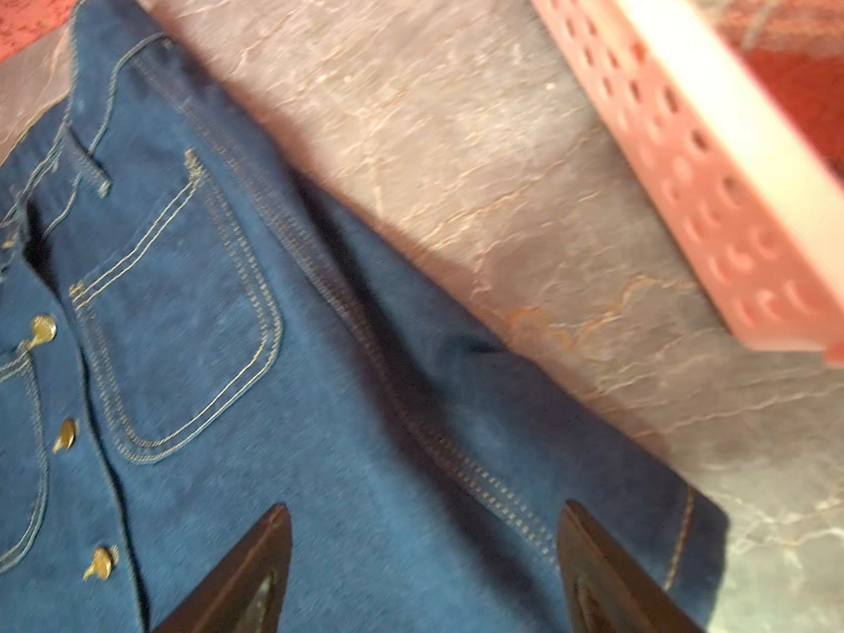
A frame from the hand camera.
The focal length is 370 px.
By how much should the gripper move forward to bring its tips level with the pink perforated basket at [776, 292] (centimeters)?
Roughly 2.9cm ahead of the tips.
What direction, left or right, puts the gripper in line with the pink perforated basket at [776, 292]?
From what I can see, right.
